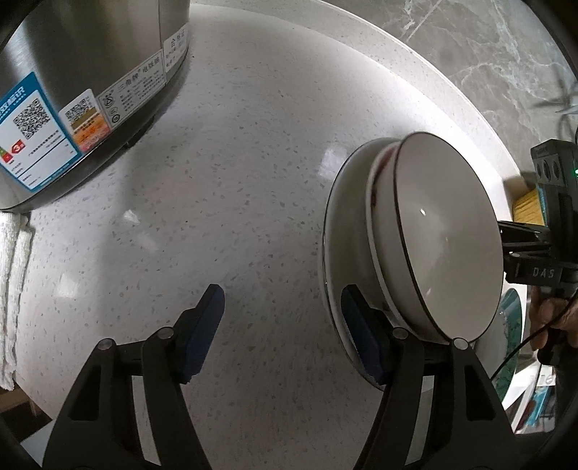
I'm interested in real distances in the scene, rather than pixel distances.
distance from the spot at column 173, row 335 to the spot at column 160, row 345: 0.8 centimeters
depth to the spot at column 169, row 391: 4.3 centimeters
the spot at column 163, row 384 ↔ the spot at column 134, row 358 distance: 2.1 centimeters
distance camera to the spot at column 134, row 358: 5.5 centimeters
